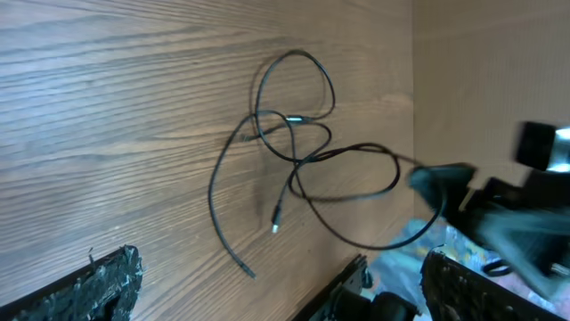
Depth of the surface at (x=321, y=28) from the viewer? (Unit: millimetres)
530 millimetres

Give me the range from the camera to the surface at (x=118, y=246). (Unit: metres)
0.294 metres

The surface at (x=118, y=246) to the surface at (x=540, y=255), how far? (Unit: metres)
0.369 metres

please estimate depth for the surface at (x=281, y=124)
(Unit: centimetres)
46.6 centimetres

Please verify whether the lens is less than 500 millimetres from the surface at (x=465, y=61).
nope

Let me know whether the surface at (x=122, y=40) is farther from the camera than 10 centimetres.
yep

